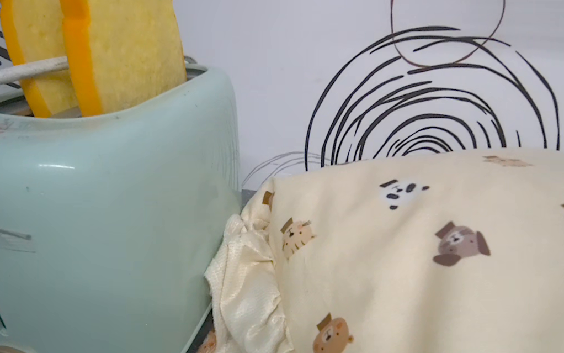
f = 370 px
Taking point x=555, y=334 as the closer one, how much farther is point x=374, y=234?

~2.9 inches

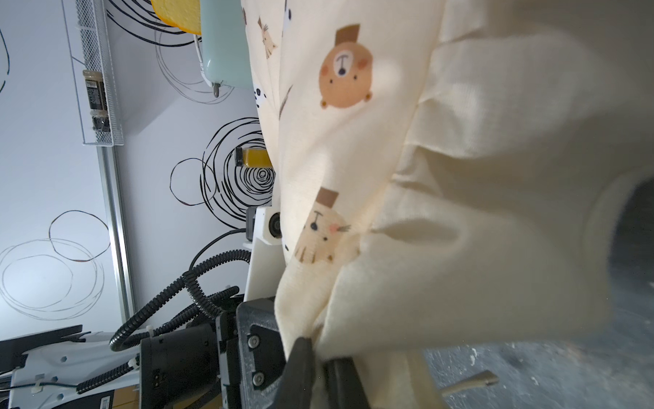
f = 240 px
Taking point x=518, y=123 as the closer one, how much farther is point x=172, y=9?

~14.2 inches

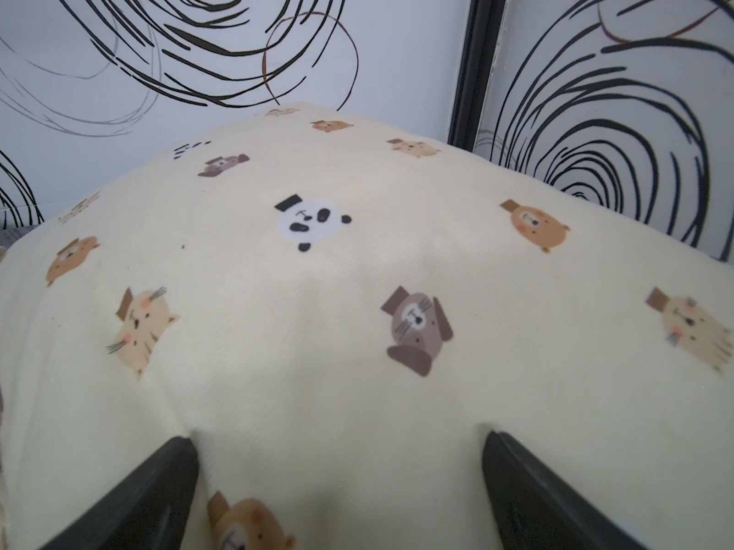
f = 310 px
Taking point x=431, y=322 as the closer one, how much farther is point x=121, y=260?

~0.8 inches

